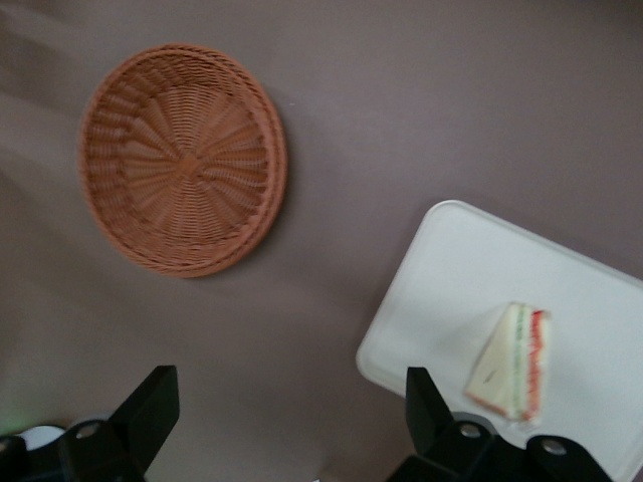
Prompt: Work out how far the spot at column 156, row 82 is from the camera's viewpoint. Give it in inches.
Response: Approximately 20.4 inches

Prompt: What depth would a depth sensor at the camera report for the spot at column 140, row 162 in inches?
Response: Approximately 21.7 inches

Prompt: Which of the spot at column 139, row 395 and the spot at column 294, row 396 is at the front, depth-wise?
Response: The spot at column 139, row 395

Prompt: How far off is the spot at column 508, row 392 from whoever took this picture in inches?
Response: Approximately 20.1 inches

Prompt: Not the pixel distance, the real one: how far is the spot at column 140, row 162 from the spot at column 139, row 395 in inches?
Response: Approximately 19.8 inches

